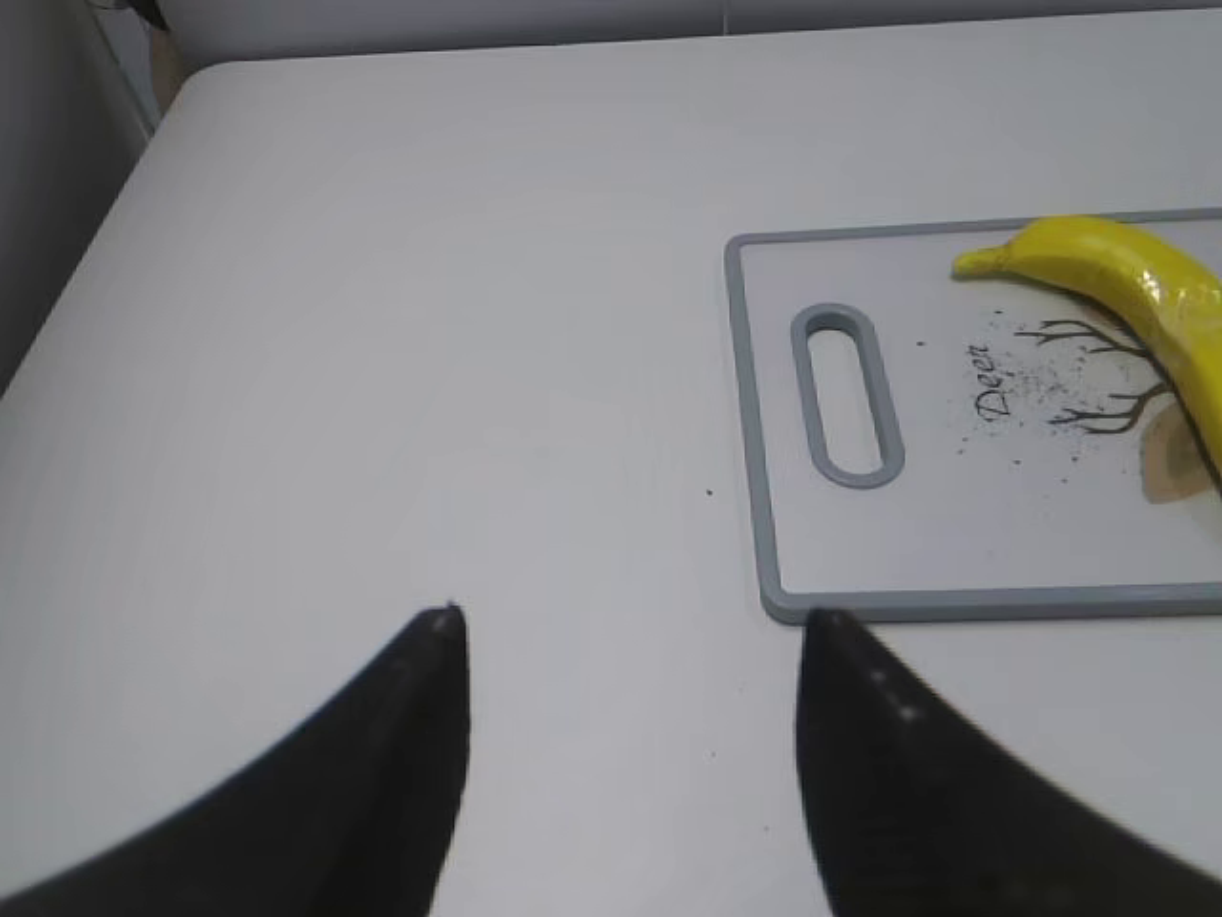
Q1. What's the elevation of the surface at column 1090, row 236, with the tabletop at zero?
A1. 3.4 centimeters

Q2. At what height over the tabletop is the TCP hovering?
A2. 22.8 centimeters

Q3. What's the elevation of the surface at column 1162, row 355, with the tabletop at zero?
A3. 1.5 centimeters

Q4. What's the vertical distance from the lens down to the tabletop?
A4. 34.1 centimeters

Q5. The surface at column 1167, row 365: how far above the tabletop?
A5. 1.5 centimeters

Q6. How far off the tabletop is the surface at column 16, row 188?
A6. 2.3 centimeters

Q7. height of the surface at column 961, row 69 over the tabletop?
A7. 0.0 centimeters

